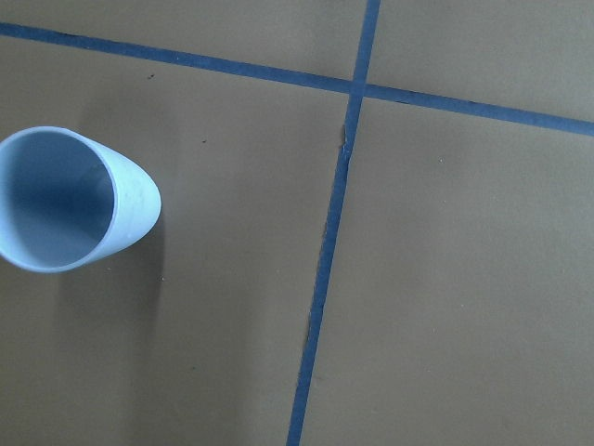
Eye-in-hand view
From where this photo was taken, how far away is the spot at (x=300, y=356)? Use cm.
33.5 centimetres
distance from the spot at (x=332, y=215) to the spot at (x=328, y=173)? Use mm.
33 millimetres
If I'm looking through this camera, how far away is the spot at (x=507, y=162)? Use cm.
32.9 centimetres
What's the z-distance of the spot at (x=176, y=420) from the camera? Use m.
0.338 metres
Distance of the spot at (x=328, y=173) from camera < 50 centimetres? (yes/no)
Yes
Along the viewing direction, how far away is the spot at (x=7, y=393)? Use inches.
13.4 inches
